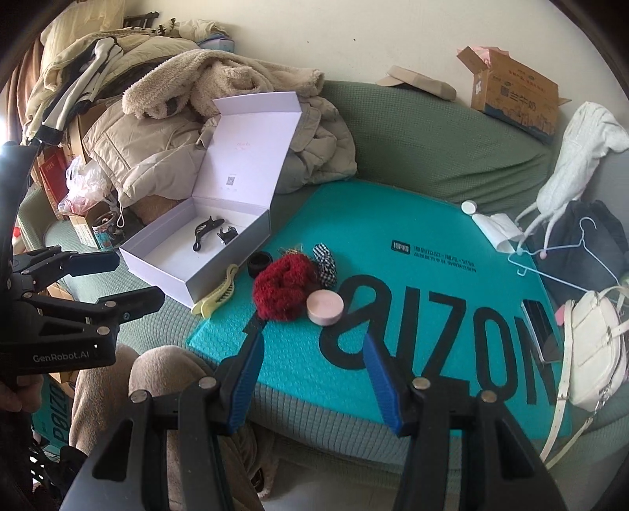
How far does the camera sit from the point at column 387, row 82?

Its depth is about 559 millimeters.

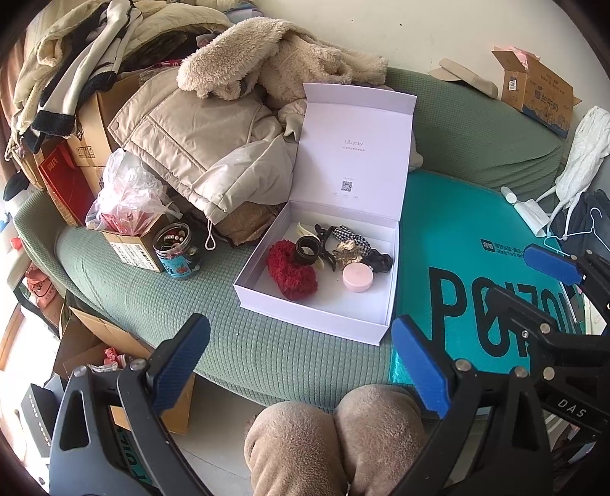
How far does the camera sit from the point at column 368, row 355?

Its depth is about 302 millimeters.

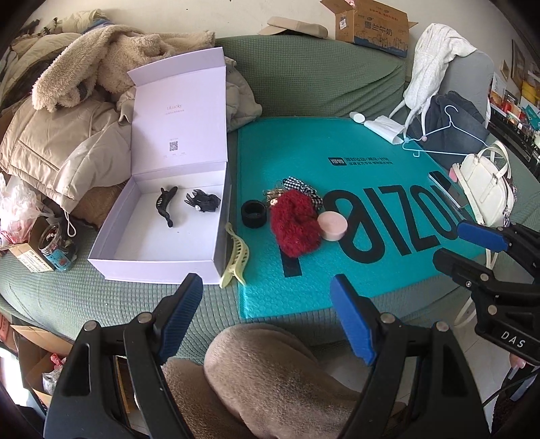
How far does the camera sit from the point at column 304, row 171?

Its depth is about 457 millimeters.

